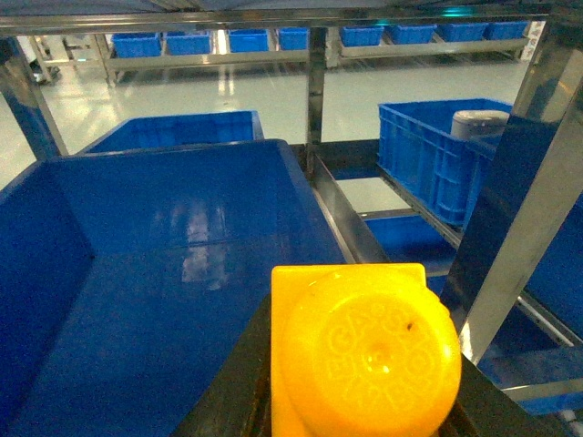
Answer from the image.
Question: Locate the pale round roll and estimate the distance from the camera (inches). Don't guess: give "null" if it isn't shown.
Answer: (478, 123), 32.8 inches

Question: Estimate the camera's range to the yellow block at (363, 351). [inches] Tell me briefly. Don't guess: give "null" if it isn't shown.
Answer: Roughly 2.4 inches from the viewpoint.

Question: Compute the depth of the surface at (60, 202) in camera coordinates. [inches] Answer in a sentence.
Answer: I'd say 20.6 inches.

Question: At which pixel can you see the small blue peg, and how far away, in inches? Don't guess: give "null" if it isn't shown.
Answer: null

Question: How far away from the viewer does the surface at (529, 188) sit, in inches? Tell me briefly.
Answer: 8.3 inches, roughly.

